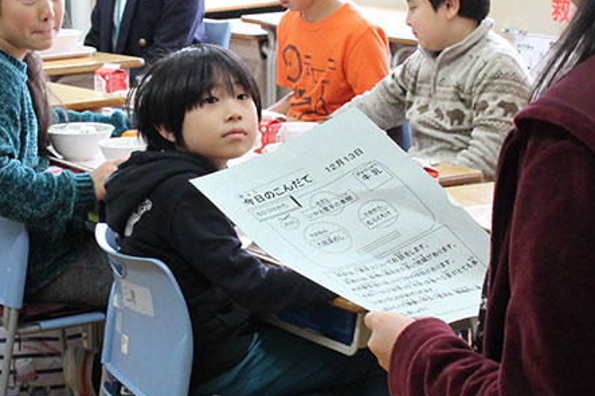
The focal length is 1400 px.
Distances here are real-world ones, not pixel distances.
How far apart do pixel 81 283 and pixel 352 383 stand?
66cm

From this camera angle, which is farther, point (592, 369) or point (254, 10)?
point (254, 10)

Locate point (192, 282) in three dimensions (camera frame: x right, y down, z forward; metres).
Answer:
(-0.18, 0.15, 2.41)

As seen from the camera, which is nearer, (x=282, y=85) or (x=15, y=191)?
(x=15, y=191)

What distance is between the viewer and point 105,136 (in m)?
3.08

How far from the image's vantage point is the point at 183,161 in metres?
2.43

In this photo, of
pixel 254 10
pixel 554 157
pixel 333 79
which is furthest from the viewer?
pixel 254 10

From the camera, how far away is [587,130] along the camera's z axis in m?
0.86

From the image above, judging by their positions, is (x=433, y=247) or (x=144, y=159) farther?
(x=144, y=159)

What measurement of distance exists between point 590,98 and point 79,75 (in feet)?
11.5

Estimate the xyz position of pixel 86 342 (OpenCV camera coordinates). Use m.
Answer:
(-0.49, 0.34, 3.24)

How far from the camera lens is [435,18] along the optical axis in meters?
3.11

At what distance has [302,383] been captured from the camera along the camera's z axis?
242 centimetres

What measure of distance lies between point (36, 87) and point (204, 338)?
894 millimetres

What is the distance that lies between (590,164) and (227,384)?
1580 mm

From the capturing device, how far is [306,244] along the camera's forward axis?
1495 millimetres

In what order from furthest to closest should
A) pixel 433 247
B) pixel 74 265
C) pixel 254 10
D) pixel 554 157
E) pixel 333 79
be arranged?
pixel 254 10 > pixel 333 79 > pixel 74 265 > pixel 433 247 > pixel 554 157

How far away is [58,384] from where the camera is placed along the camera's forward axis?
338 centimetres

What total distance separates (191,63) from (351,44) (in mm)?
1216

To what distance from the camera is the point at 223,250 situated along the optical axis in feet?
7.62

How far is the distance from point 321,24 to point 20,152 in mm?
1104

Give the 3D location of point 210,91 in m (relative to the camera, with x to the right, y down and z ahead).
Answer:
(-0.15, -0.19, 2.45)

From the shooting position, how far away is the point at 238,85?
249 cm
